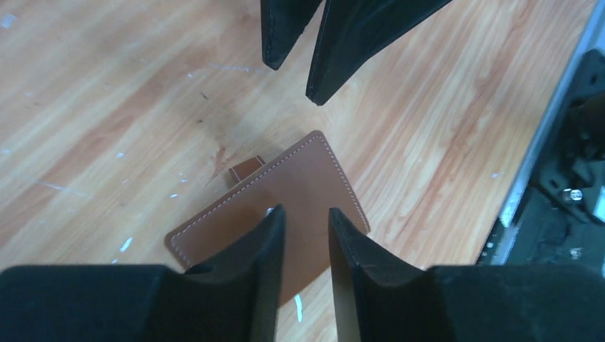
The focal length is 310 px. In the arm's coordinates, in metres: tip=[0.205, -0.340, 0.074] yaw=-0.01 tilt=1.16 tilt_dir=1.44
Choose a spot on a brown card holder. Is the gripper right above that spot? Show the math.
Brown card holder: at (301, 182)
Spot straight below the gripper: (291, 219)
Gap right in the picture ≈ 0.003 m
Gap up in the picture ≈ 0.021 m
Picture right, in the arm's axes = (cos(yaw), sin(yaw)) = (cos(-0.01), sin(-0.01)) = (1.000, -0.010)
Picture up, in the arm's axes = (-sin(yaw), cos(yaw)) = (0.010, 1.000)
Move = gap right × picture right + gap up × picture up = 0.003 × (1.000, -0.010) + 0.021 × (0.010, 1.000) = (0.003, 0.021) m
Goal = tip + move = (0.205, -0.340) + (0.003, 0.021) = (0.208, -0.319) m
Distance to move = √(0.003² + 0.021²) = 0.021 m
Lined up (within 0.02 m)? 0.021 ≥ 0.02, so no
